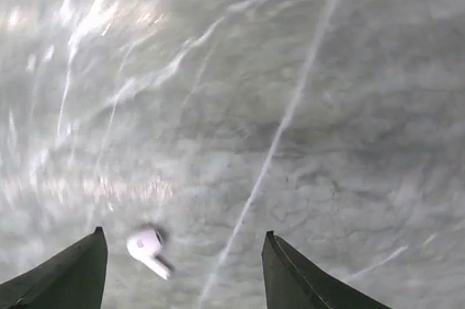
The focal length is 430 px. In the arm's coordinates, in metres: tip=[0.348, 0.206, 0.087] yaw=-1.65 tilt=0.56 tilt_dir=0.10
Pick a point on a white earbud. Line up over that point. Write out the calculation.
White earbud: at (144, 245)
Spot straight below the gripper: (206, 180)
Gap right in the picture ≈ -0.034 m
Gap up in the picture ≈ -0.038 m
Picture right, in the arm's axes = (cos(yaw), sin(yaw)) = (cos(-1.65), sin(-1.65)) = (-0.079, -0.997)
Picture up, in the arm's axes = (-sin(yaw), cos(yaw)) = (0.997, -0.079)
Move = gap right × picture right + gap up × picture up = -0.034 × (-0.079, -0.997) + (-0.038) × (0.997, -0.079) = (-0.035, 0.037) m
New position = tip + move = (0.348, 0.206) + (-0.035, 0.037) = (0.313, 0.243) m
Distance to move = √((-0.035)² + 0.037²) = 0.051 m
Already lined up (within 0.02 m)? 0.051 ≥ 0.02, so no
